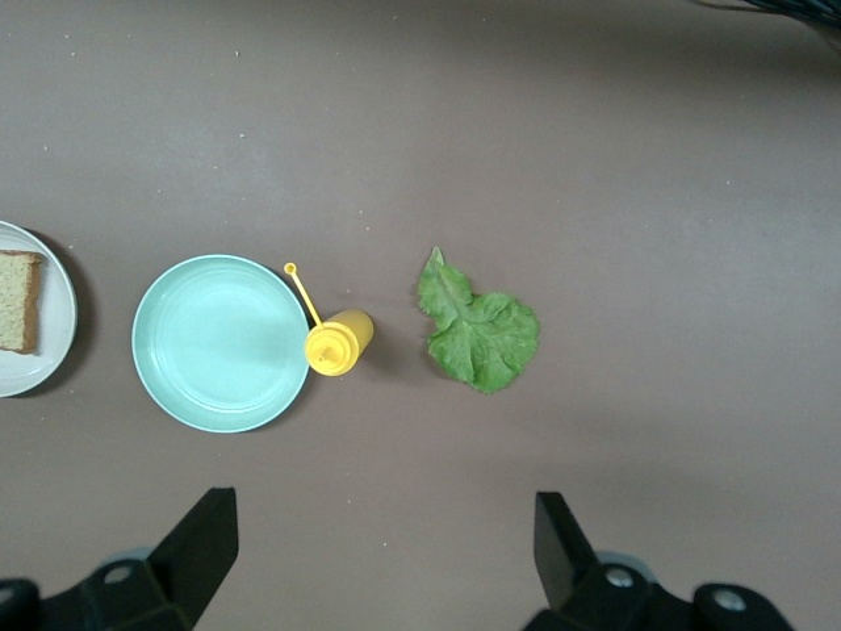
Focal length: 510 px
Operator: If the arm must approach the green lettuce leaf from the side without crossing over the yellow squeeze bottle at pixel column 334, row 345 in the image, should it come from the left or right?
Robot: right
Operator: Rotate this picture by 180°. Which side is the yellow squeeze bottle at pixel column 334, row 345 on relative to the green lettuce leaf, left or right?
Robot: right
